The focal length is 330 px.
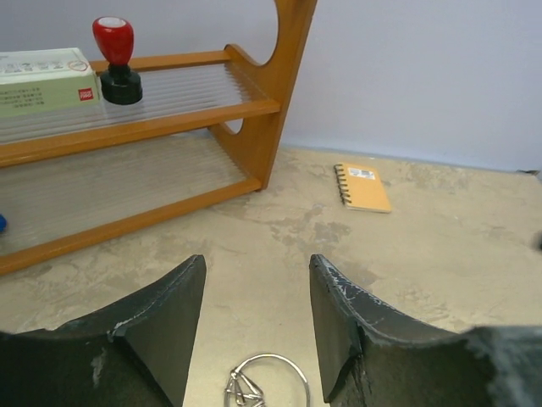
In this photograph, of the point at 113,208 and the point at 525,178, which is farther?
the point at 525,178

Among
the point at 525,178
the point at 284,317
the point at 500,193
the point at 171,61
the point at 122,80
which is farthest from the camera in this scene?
the point at 525,178

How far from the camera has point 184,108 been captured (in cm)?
36.6

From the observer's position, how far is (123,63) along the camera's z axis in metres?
0.329

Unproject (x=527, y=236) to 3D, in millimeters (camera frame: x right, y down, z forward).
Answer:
(451, 55, 582)

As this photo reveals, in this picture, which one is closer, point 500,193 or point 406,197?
point 406,197

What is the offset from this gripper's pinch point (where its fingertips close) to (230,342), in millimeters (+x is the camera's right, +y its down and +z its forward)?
(-40, 123, 209)

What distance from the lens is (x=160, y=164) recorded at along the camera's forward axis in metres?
0.514

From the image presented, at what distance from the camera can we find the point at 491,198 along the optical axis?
638 mm

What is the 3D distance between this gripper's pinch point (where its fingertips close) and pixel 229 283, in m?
0.269

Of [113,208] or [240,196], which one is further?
[240,196]

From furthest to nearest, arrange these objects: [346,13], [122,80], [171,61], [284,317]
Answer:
[346,13] > [171,61] > [284,317] > [122,80]

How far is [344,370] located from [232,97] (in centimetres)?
37.6

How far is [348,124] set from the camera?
630mm

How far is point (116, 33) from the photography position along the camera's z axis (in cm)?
30.2

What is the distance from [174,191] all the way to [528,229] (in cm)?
62.7

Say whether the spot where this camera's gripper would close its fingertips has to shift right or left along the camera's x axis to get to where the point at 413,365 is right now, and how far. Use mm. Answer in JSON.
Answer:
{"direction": "right", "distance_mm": 29}

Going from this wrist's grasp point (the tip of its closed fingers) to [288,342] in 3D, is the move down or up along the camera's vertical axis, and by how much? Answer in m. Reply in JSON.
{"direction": "down", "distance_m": 0.129}

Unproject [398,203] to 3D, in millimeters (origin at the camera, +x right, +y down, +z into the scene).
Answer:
(214, -6, 572)

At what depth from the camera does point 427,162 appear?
2.235 feet

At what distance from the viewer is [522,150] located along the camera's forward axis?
71.7 cm

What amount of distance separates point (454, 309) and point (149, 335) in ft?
1.549

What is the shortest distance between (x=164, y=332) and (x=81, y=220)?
39.3 centimetres

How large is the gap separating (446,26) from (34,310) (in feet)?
2.206

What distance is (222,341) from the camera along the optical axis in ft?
1.169

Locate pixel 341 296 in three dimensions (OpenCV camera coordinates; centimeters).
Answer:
(1.9, 2.6, 9.5)

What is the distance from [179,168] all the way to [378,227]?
1.073 ft
